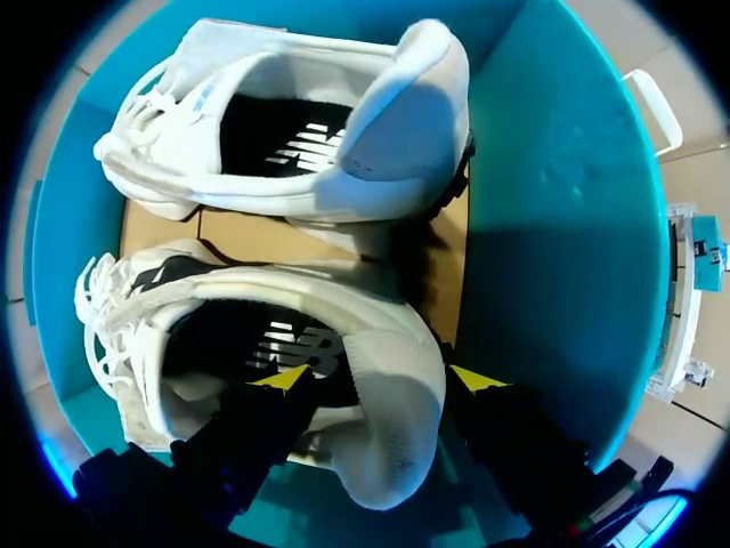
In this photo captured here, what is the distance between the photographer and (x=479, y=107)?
12.9 centimetres

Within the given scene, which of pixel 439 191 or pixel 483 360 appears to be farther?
pixel 483 360

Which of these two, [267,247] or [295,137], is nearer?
[295,137]

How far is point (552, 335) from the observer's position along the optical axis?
70mm

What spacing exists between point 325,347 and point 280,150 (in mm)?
110

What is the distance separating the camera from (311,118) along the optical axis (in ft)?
0.35

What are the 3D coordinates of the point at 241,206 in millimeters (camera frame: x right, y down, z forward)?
(-50, -27, 72)

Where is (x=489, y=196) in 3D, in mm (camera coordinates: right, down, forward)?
(65, -50, 127)

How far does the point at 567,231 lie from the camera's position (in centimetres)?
6.5

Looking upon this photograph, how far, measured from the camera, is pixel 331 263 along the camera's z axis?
151mm

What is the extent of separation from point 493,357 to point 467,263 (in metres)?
0.07

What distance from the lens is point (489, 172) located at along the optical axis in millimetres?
126

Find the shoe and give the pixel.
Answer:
(389, 446)

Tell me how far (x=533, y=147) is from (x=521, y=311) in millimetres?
75

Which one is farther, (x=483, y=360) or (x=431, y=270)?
(x=431, y=270)

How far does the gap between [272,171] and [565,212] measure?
0.14m

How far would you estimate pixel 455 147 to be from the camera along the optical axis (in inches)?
2.45

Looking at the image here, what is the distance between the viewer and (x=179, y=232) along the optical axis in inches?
5.86
